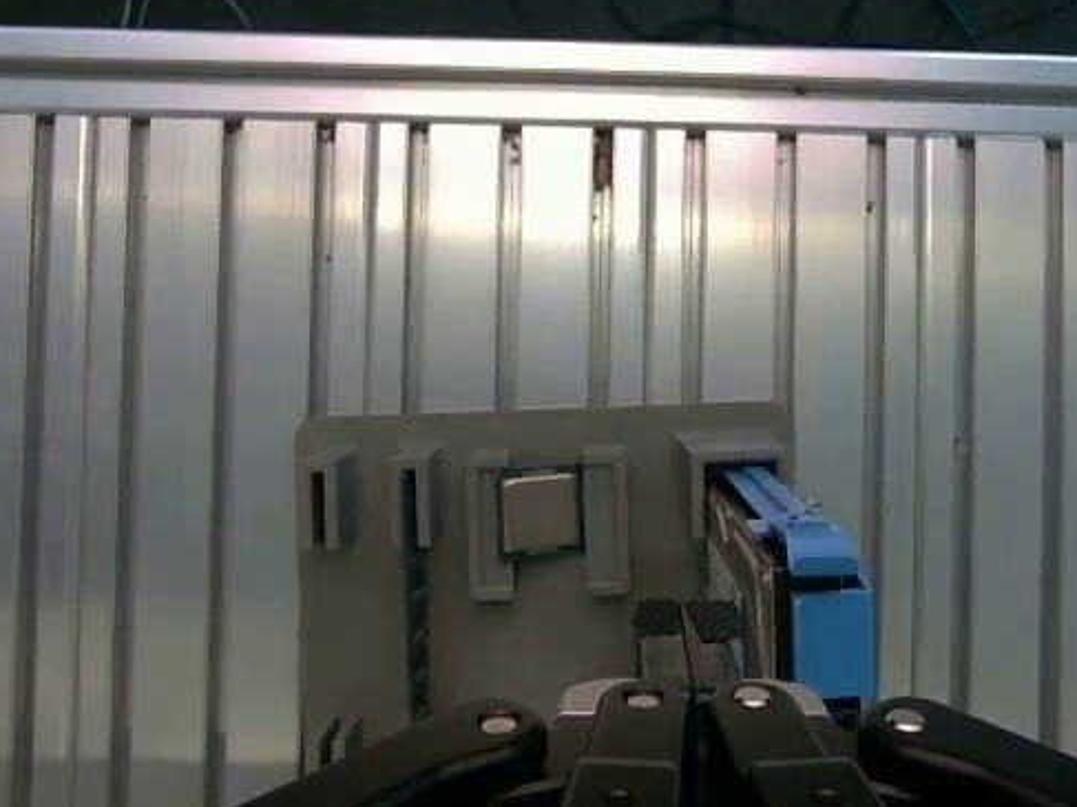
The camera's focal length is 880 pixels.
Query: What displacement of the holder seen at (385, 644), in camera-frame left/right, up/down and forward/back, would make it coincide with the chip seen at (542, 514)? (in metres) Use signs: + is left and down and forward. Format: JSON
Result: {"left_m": -0.066, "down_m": -0.056, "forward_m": -0.005}
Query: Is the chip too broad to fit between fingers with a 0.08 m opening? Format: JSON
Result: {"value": false}
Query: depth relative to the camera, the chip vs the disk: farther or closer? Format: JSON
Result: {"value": "farther"}
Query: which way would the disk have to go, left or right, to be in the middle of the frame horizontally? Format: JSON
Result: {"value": "left"}
